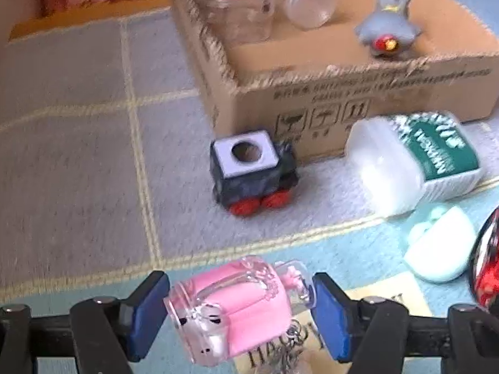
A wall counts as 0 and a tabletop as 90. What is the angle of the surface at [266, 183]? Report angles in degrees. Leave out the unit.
2
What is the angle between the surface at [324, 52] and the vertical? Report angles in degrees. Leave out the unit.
88
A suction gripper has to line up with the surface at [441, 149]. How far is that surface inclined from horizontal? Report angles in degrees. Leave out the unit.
1
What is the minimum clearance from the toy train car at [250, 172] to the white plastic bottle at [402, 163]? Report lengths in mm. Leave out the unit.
49
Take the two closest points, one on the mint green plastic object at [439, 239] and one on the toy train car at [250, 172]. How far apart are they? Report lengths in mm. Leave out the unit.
74
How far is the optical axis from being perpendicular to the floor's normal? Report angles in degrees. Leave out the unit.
52
